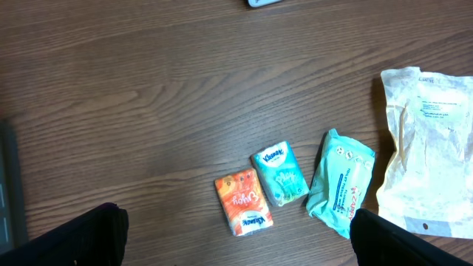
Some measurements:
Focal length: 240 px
I'm trying to figure out which is farther from the gripper's fingertips, the orange tissue pack seen at (239,187) or the teal wipes pack seen at (342,176). Which is it? Answer: The teal wipes pack
Should the gripper move to the right or to the left in order to pull away from the teal tissue pack seen at (275,162)? Answer: Left
